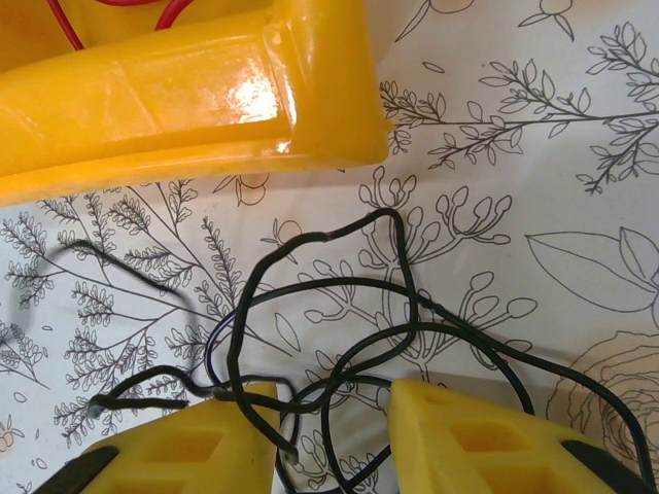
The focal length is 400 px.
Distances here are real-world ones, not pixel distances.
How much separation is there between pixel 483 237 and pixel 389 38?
54mm

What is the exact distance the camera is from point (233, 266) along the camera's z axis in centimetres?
11.2

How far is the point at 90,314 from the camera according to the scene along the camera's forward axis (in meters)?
0.129

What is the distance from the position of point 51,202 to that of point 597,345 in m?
0.166

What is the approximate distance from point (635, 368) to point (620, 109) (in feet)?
0.173

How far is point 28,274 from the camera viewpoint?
0.140 metres

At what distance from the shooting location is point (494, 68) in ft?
0.297

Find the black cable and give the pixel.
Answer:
(422, 304)

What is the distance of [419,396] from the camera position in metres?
0.080

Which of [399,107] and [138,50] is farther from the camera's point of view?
[399,107]

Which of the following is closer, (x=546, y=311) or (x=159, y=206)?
(x=546, y=311)

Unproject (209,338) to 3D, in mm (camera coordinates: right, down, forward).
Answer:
(-35, 26, 113)

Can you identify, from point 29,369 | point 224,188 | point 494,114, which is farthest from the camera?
point 29,369

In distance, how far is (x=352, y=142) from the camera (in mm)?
67

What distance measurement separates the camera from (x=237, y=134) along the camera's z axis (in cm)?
7.2

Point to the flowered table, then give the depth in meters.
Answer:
(578, 125), 0.084 meters

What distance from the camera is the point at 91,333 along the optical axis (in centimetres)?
12.9

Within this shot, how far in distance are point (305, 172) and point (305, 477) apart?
3.07 inches

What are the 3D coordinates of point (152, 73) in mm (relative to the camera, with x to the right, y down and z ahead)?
(-31, -30, 69)
